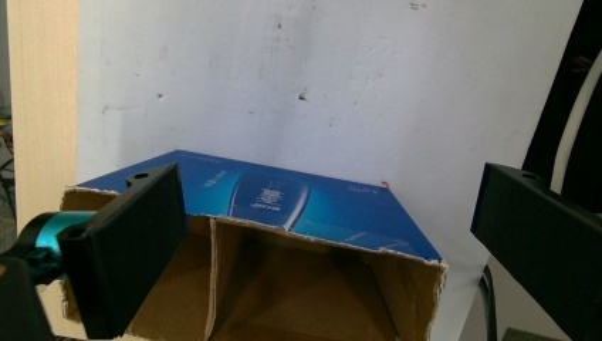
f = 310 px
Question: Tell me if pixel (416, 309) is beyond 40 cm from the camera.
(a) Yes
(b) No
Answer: b

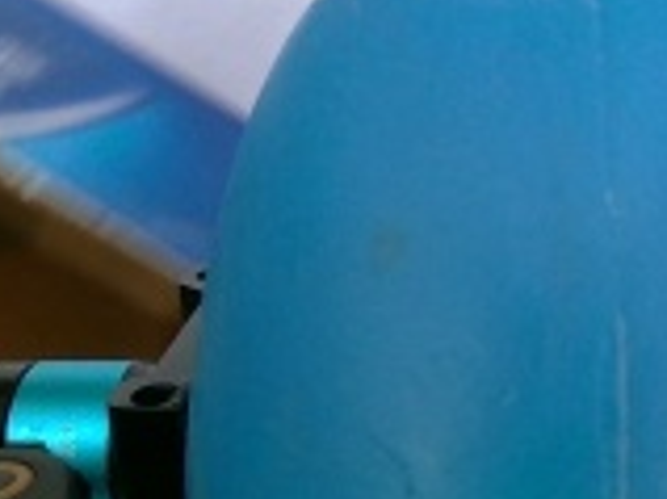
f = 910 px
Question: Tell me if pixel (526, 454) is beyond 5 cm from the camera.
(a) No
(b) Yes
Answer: b

